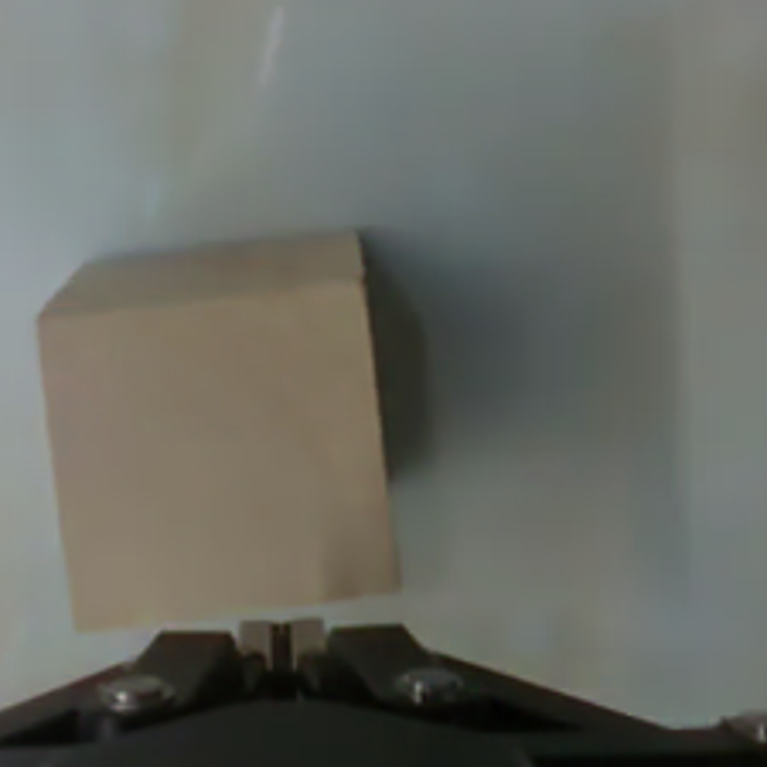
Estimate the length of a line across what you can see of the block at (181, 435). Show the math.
Physical size ≈ 5.8 cm
Edges: (51, 452), (376, 411)
Apparent size = √((376 - 51)² + (452 - 411)²) = 328 px
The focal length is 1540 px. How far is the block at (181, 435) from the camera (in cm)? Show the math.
Distance from the camera = focal length · physical size / apparent size = 1540 · 5.8 / 328 = 27.2 cm
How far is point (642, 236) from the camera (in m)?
0.329
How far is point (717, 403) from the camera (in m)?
0.334
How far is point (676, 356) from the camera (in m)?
0.332
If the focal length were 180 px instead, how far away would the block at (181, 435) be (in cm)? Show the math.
Distance from the camera = focal length · physical size / apparent size = 180 · 5.8 / 328 = 3.2 cm
